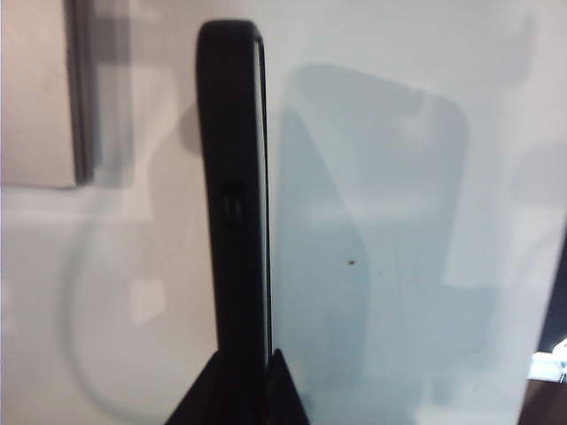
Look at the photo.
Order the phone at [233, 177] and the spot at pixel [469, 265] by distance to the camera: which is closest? The phone at [233, 177]
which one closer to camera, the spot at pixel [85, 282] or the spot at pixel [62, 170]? The spot at pixel [62, 170]
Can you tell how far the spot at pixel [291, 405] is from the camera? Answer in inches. 3.1 inches
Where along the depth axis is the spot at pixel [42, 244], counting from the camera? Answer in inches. 7.2 inches
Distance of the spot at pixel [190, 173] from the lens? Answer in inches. 6.7 inches
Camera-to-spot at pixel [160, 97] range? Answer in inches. 6.4 inches
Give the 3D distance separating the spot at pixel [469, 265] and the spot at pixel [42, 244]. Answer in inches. 7.4 inches
